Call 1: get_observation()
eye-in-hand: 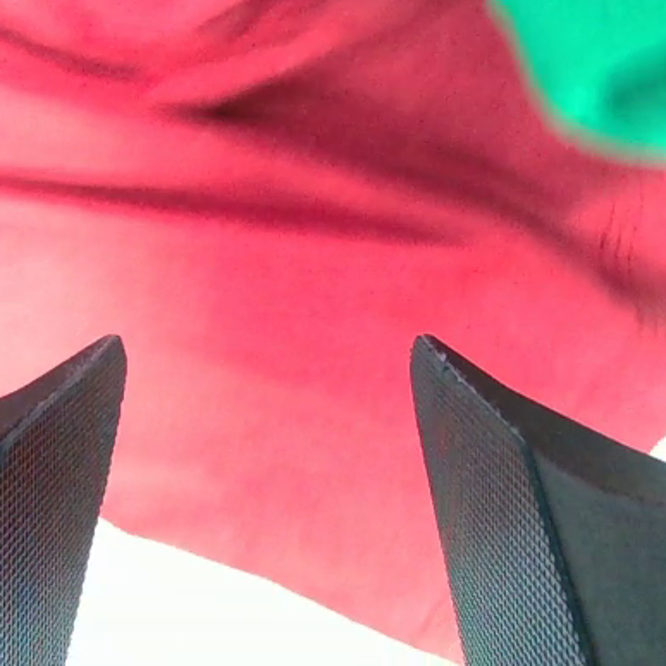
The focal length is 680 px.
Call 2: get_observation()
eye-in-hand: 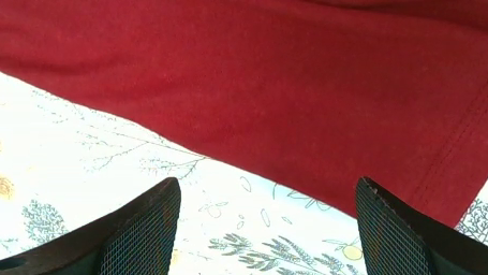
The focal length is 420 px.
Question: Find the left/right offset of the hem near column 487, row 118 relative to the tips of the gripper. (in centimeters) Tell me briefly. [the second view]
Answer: Approximately 10 cm right.

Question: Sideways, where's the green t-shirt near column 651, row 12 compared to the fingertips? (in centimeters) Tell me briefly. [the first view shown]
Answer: Just about 5 cm right.

